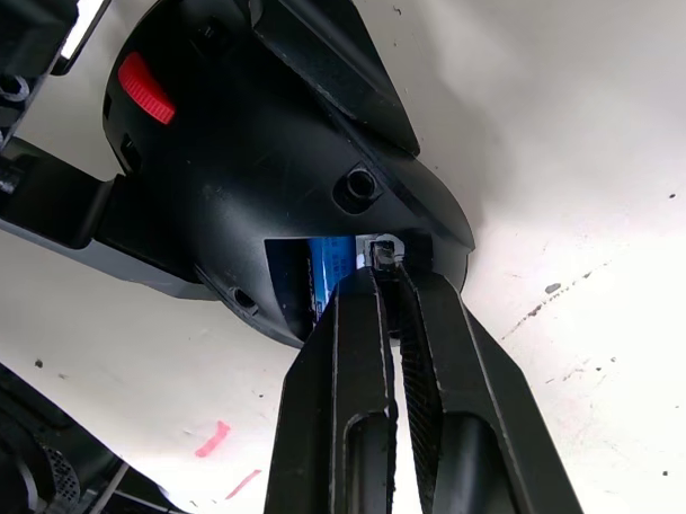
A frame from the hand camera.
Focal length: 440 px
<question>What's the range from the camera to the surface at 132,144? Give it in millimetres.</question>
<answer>Roughly 110 mm.</answer>
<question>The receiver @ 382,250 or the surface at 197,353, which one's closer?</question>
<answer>I'd say the receiver @ 382,250.</answer>
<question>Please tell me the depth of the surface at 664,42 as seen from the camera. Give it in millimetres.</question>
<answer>101 mm from the camera.</answer>
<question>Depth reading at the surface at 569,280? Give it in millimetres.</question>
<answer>I'd say 125 mm.</answer>
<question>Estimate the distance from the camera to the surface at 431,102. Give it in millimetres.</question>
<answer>Around 114 mm.</answer>
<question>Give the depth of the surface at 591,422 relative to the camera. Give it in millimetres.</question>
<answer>About 141 mm from the camera.</answer>
